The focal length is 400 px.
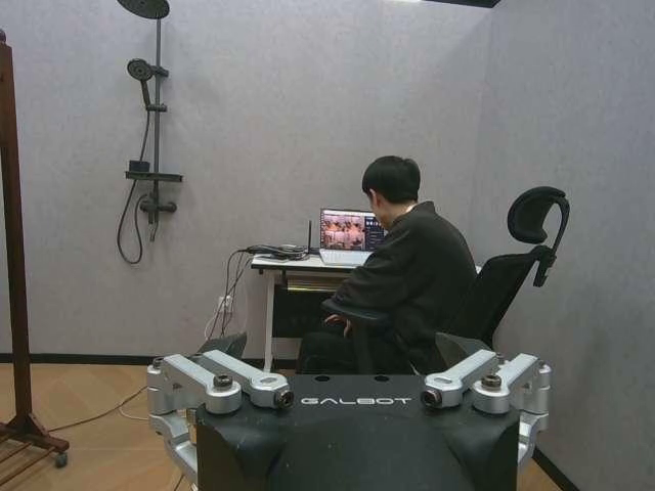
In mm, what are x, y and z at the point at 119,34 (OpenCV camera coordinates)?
(-1080, -1134, 2105)

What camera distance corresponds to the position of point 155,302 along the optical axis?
7.617 ft

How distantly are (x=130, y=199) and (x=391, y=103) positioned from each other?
61.81 inches

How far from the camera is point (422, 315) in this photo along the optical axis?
4.239 ft

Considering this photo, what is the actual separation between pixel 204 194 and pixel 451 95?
153.7 centimetres

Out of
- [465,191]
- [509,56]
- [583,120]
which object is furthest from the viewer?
[465,191]

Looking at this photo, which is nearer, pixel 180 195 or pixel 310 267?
pixel 310 267

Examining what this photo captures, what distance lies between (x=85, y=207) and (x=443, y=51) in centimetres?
220.1

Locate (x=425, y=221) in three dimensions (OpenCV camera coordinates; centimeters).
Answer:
(31.9, -8.2, 125.0)

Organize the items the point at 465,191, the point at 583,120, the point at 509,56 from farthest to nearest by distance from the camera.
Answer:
the point at 465,191 > the point at 509,56 > the point at 583,120

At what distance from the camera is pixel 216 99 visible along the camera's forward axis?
2198 millimetres

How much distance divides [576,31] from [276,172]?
1.520 meters

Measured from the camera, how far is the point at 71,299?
2.272 meters

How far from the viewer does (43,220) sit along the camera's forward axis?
2198 mm

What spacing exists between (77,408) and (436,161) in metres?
2.302

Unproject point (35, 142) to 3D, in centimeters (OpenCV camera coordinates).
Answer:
(-155.1, -56.8, 214.0)

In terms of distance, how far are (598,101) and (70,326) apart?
2.794 meters

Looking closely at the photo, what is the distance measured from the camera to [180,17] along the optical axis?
6.964ft

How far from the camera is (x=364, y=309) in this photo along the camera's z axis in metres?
1.265

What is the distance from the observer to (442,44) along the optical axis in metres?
2.269

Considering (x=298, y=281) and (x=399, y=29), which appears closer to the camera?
(x=298, y=281)

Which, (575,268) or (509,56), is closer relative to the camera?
(575,268)

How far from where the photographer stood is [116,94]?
7.038ft
